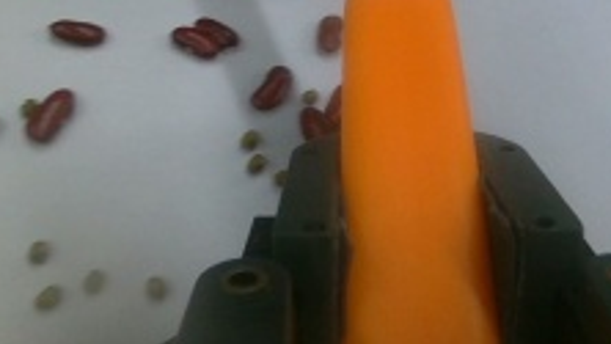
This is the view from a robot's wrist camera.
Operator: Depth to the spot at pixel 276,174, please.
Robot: 16.3 cm.
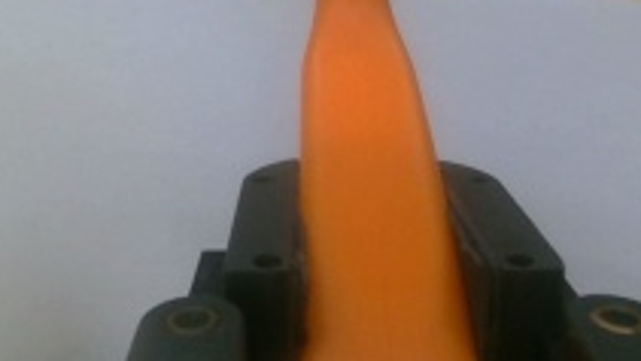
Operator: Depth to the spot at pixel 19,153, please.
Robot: 22.8 cm.
